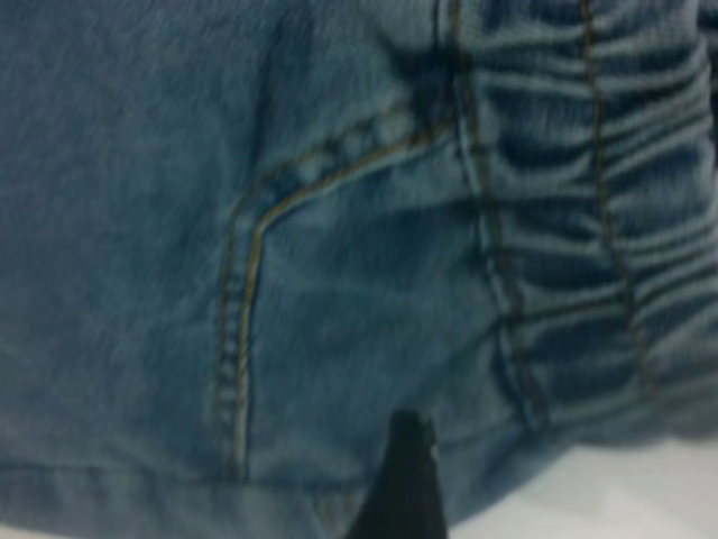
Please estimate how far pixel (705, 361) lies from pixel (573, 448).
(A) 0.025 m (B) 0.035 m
B
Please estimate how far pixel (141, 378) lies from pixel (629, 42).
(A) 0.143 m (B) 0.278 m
A
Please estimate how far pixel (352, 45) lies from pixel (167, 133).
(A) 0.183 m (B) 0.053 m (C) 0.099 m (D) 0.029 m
B
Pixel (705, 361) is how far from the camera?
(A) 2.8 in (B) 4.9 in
B
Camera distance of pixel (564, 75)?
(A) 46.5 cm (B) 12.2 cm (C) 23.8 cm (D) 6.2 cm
B
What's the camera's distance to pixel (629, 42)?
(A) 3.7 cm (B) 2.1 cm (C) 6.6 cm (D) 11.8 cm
D
